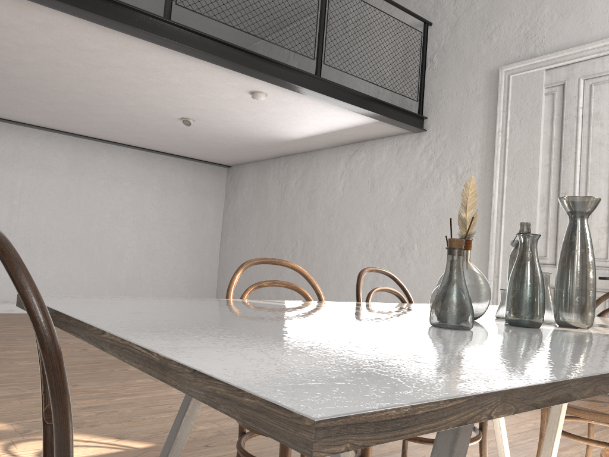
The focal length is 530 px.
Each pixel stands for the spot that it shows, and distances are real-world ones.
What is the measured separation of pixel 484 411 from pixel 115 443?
2.35 meters

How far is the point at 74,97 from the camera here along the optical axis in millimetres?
5479

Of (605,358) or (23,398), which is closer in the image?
(605,358)

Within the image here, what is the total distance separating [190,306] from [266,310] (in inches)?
7.5

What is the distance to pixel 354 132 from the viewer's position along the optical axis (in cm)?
603

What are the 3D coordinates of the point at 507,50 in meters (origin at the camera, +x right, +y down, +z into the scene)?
(1.93, -1.73, 5.02)

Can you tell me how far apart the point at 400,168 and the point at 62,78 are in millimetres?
3549

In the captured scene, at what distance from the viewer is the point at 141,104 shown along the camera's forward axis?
5.55 metres

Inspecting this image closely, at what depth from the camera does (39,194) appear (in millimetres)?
7074

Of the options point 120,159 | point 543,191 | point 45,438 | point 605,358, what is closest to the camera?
point 605,358

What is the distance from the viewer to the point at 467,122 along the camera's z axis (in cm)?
529

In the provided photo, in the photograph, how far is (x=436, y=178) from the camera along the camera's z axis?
552 cm

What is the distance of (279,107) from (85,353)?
292 centimetres

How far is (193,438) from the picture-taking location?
2630 mm

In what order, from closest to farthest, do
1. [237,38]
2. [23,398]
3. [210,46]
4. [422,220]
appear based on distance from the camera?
1. [23,398]
2. [210,46]
3. [422,220]
4. [237,38]

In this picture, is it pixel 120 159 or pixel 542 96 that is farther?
pixel 120 159

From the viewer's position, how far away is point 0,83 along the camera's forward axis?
5.19 m

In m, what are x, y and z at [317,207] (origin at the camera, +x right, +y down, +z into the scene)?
(0.17, -0.33, 6.97)

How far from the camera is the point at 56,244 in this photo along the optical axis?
23.6 ft

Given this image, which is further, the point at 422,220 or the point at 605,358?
the point at 422,220

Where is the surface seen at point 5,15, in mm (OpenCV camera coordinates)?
(-2061, -1501, 3636)

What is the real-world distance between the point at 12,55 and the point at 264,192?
4.10 metres

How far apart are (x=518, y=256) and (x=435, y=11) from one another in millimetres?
5033
